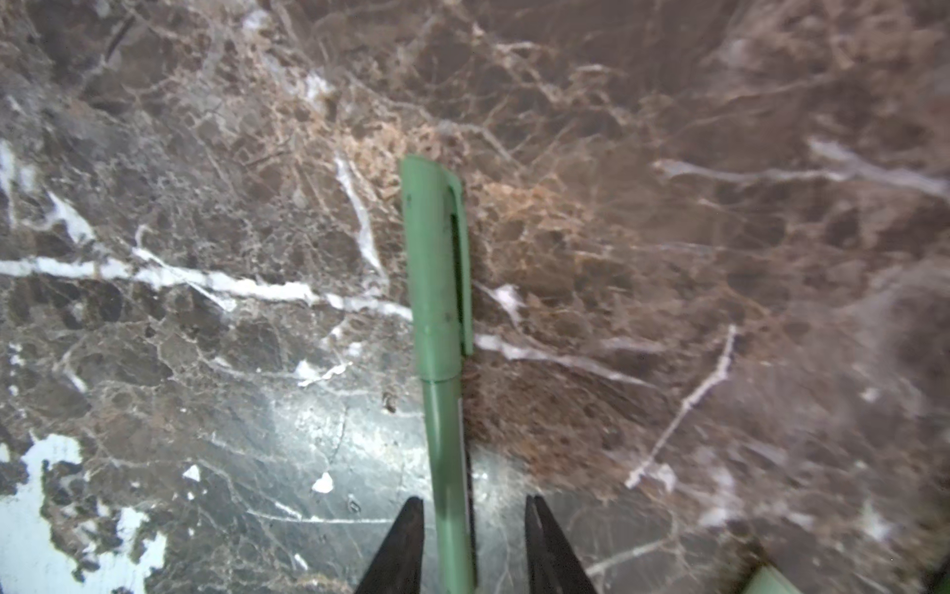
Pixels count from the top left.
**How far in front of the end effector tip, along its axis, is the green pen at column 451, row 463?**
0.7 centimeters.

